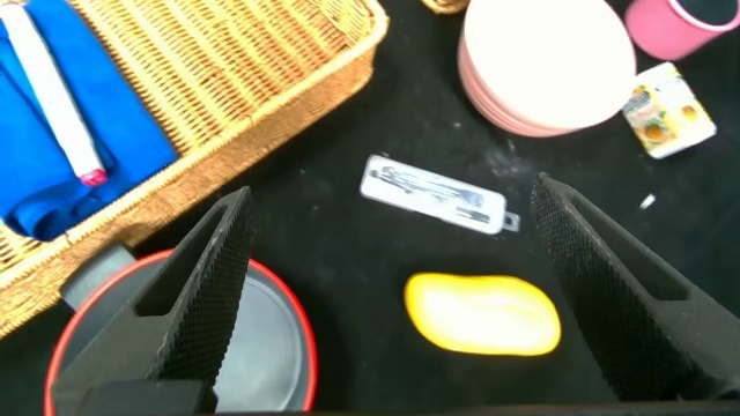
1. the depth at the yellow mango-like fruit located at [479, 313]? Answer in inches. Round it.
~11 inches
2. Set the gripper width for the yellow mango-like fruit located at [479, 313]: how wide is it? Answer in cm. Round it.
~5 centimeters
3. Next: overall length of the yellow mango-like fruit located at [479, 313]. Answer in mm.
~112 millimeters
